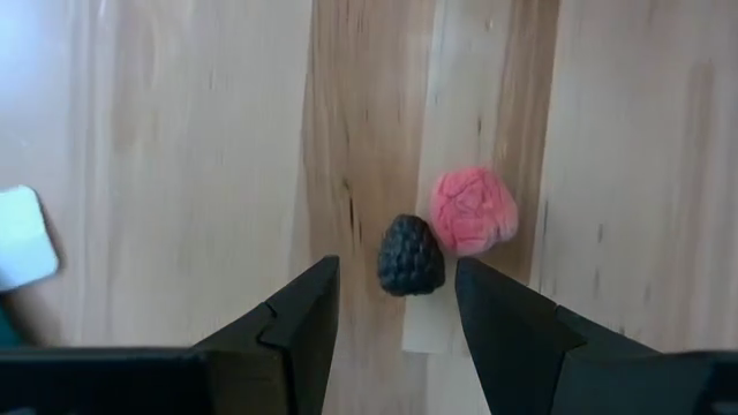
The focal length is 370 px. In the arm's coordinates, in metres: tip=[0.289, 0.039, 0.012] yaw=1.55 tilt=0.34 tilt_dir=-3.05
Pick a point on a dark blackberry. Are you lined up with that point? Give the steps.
Dark blackberry: pixel (411, 257)
Going straight down, the gripper lands at: (404, 270)
Error right in the image ≈ 0.002 m
Error up in the image ≈ 0.004 m
Image right, in the arm's axes = (cos(yaw), sin(yaw)) = (cos(1.55), sin(1.55)) = (0.021, 1.000)
Image up, in the arm's axes = (-sin(yaw), cos(yaw)) = (-1.000, 0.021)
Move = error right * image right + error up * image up = 0.002 * (0.021, 1.000) + 0.004 * (-1.000, 0.021) = (-0.004, 0.002) m
Goal = tip + move = (0.289, 0.039) + (-0.004, 0.002) = (0.285, 0.041) m
Length of the move = sqrt((-0.004)^2 + 0.002^2) = 0.004 m
Lined up (within 0.02 m)? 0.004 < 0.02, so yes
